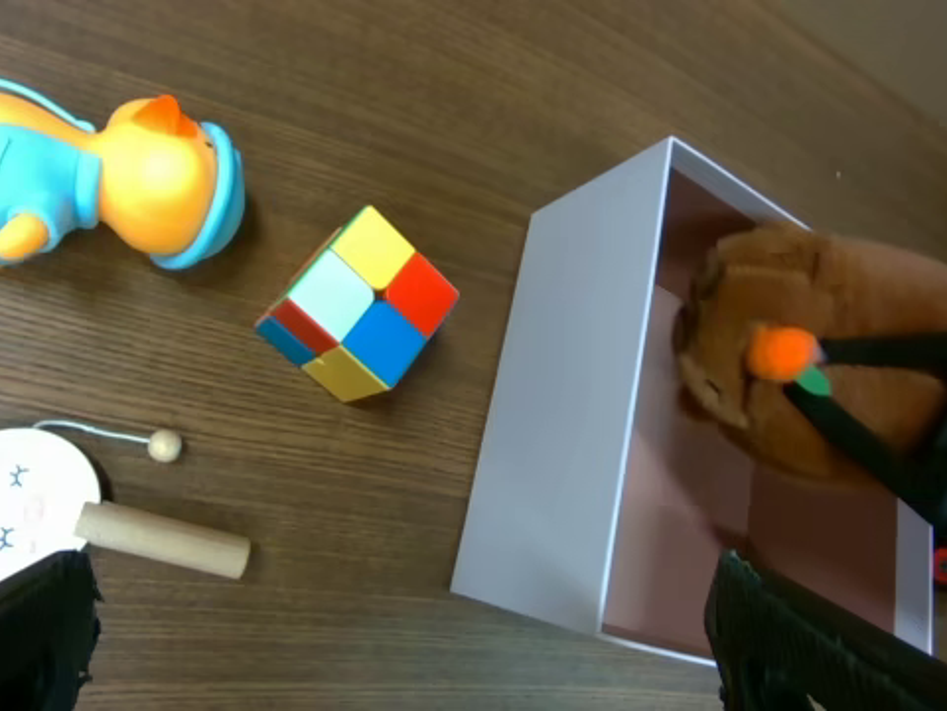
<question>If the brown plush were knocked straight sideways toward the farther of the photo's left and right edges, which edge would it head for, right or left?</question>
<answer>left</answer>
<question>With a gradient filter shading the upper part of the frame, which of the brown plush or the wooden handle receives heavier shading?</question>
<answer>the brown plush</answer>
<question>For 'the gripper does not have the brown plush on its ___ side' to be inaccurate in the camera view, which word goes in the blank, left or right?</question>
<answer>right</answer>
<question>Turn the photo upside down with a half-turn. Is the colourful puzzle cube at <360, 313> then to the right or left of the wooden handle?</question>
<answer>left</answer>
<question>Tapping the wooden handle on its right edge sends it which way, toward the centre or away from the centre of the image?</question>
<answer>away from the centre</answer>
